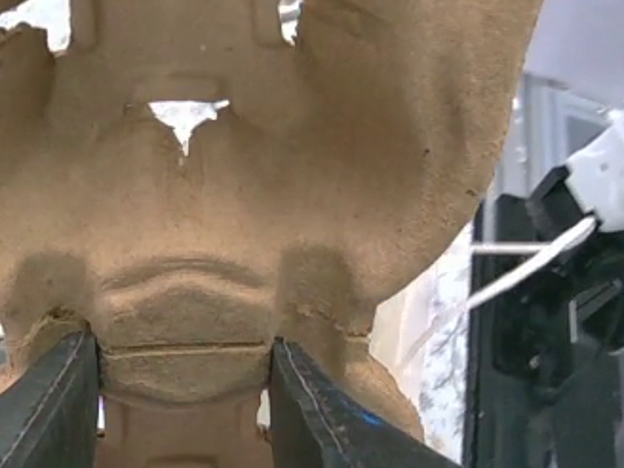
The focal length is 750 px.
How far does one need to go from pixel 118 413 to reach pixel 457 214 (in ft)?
0.252

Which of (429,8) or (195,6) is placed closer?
(429,8)

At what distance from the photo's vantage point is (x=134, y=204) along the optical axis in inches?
5.40

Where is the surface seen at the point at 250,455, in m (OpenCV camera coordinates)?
(-0.014, 0.049, 0.163)

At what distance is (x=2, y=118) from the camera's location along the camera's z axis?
0.127 m

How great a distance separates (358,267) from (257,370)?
0.028m

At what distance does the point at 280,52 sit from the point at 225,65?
0.036 ft

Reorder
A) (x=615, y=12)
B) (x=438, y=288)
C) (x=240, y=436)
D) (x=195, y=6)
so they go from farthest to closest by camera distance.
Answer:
1. (x=615, y=12)
2. (x=438, y=288)
3. (x=240, y=436)
4. (x=195, y=6)

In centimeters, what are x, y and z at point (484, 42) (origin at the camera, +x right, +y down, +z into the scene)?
(2.5, -2.9, 11.8)

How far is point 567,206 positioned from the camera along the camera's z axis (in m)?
0.627

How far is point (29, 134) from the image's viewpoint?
0.443ft

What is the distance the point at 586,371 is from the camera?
695 millimetres

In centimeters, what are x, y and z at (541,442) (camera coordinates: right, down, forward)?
(18.6, 17.2, 64.3)

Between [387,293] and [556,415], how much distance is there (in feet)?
1.876

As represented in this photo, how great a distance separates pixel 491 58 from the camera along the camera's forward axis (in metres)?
0.119

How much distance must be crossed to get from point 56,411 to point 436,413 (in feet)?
1.841

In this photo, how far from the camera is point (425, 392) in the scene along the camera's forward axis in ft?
2.089

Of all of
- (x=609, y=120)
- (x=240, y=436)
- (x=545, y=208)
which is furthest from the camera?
(x=609, y=120)

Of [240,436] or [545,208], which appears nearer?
[240,436]

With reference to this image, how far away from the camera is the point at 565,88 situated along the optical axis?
0.920 metres

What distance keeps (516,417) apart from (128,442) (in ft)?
1.797

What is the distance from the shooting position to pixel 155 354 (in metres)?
0.136
